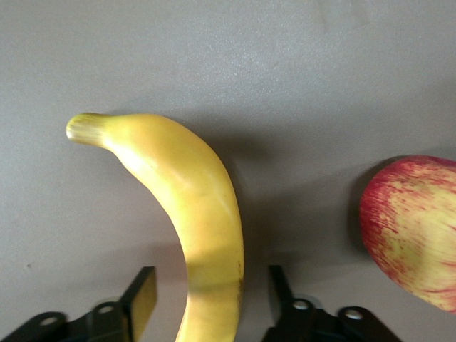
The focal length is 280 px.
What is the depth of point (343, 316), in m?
0.103
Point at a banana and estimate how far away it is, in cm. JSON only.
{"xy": [193, 192], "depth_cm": 13.4}
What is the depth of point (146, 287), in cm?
14.1
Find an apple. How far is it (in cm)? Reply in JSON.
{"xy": [417, 228], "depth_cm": 11.3}
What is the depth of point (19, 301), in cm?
19.3
